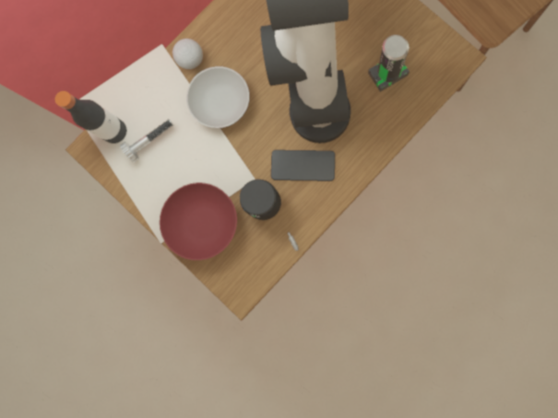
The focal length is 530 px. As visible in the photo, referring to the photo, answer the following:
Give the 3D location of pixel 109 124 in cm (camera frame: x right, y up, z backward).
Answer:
(-36.1, 18.0, -116.8)

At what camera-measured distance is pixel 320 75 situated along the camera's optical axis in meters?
0.946

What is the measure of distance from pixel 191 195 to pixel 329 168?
315mm

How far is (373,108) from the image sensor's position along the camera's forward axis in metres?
1.203

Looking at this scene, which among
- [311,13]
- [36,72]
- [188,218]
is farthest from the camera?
[36,72]

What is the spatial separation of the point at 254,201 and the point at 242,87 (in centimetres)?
28.2

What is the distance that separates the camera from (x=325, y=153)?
47.06 inches

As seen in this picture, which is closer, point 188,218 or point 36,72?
point 188,218

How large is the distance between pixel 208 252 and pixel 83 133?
0.415 meters

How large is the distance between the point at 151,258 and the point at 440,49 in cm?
143.0

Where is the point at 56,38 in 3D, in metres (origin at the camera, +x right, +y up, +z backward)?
(-0.573, 0.443, -1.426)

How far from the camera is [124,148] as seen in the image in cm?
120.4

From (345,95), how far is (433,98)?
263 millimetres

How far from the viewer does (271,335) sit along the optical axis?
208.6 centimetres

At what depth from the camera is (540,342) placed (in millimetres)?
1969

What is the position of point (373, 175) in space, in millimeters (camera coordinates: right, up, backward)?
(215, 76, -1185)

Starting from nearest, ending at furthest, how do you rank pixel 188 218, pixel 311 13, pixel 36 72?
1. pixel 311 13
2. pixel 188 218
3. pixel 36 72

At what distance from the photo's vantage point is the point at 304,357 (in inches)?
81.17

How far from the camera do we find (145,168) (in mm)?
1243

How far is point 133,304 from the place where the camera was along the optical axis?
2.161 m

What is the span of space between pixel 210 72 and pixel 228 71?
41mm

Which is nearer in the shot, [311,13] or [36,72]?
[311,13]
